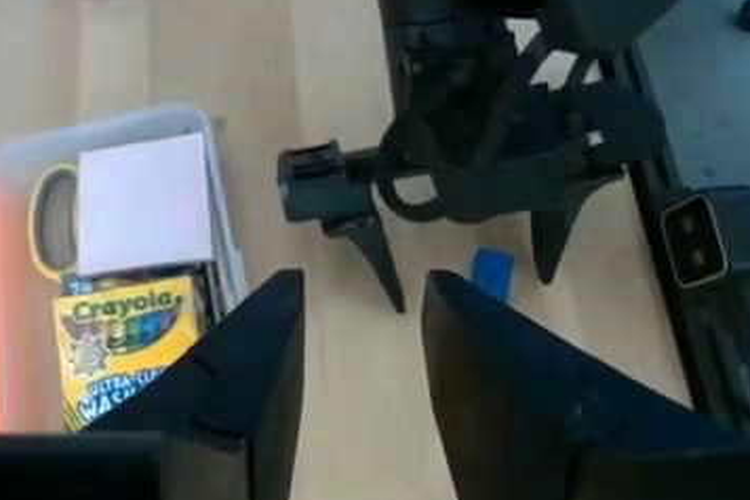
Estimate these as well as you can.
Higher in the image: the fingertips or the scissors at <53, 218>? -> The scissors at <53, 218>
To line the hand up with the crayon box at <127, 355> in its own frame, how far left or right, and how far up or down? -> 9.7 cm left / 13.6 cm down
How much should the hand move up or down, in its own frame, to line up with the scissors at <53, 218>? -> 9.5 cm down
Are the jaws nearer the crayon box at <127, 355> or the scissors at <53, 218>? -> Nearer: the crayon box
